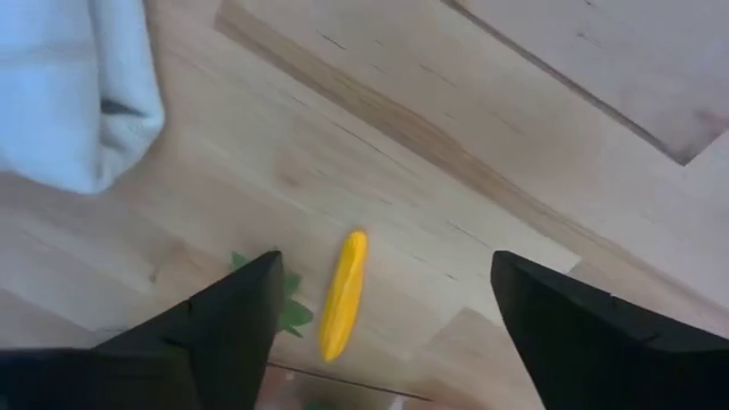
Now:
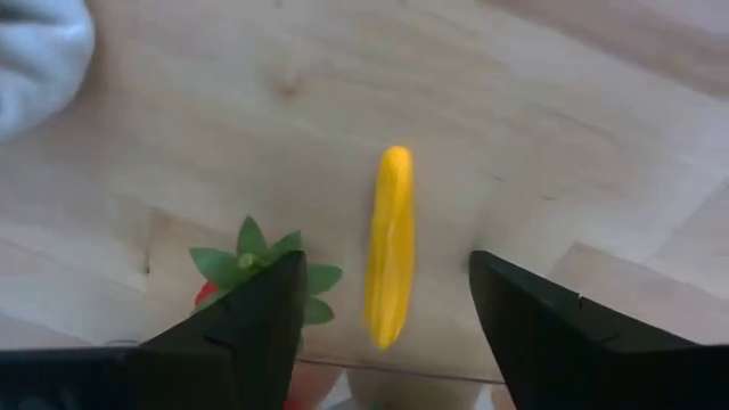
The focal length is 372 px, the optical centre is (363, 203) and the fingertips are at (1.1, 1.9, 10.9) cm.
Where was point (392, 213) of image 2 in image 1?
[349, 272]
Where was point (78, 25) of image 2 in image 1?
[155, 118]
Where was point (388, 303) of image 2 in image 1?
[337, 330]
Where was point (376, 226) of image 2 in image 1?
[337, 280]
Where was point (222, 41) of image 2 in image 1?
[252, 143]
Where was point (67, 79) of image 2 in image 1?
[139, 151]
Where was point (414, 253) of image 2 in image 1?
[360, 299]
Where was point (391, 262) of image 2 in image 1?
[343, 304]
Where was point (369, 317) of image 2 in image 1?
[321, 338]
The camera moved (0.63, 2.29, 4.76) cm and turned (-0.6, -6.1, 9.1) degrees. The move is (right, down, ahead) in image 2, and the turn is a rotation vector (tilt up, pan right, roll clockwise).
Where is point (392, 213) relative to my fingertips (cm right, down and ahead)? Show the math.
In image 1: (349, 272)
Lens distortion: small
Corrected for the turn = (349, 272) rotated by (0.6, 6.1, -9.1) degrees = (399, 266)
Shift in y = 266 − 213 = 53 px
Pixels from centre = 266 − 203 = 63 px
Depth = (focal length × move down − pixels from centre × move ahead) / shift = (372 × 2.29 − 63 × 4.76) / 53 = (851.88 − 299.88) / 53 = 552 / 53 = 10.4 cm
Right of the camera = (x − centre x) × depth / focal length = (392 − 363) × 10.4 / 372 = 0.8 cm
Down from the camera = (y − centre y) × depth / focal length = (213 − 203) × 10.4 / 372 = 0.3 cm
Offset = (right, down, depth) − fingertips = (0.8, 0.3, 10.4) − (1.1, 1.9, 10.9) = (-0.3, -1.6, -0.5) cm
Is that point where the fingertips would close? maybe
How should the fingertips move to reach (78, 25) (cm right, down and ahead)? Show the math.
In image 1: (155, 118)
Lens distortion: small
Corrected for the turn = (155, 118) rotated by (0.6, 6.1, -9.1) degrees = (193, 148)
Shift in y = 148 − 25 = 123 px
Pixels from centre = 148 − 203 = -55 px
Depth = (focal length × move down − pixels from centre × move ahead) / shift = (372 × 2.29 − (-55) × 4.76) / 123 = (851.88 − (-261.8)) / 123 = 1113.68 / 123 = 9.1 cm
Right of the camera = (x − centre x) × depth / focal length = (78 − 363) × 9.1 / 372 = -7.0 cm
Down from the camera = (y − centre y) × depth / focal length = (25 − 203) × 9.1 / 372 = -4.4 cm
Offset = (right, down, depth) − fingertips = (-7.0, -4.4, 9.1) − (1.1, 1.9, 10.9) = (-8.1, -6.3, -1.8) cm
Is that point where the fingertips would close? no
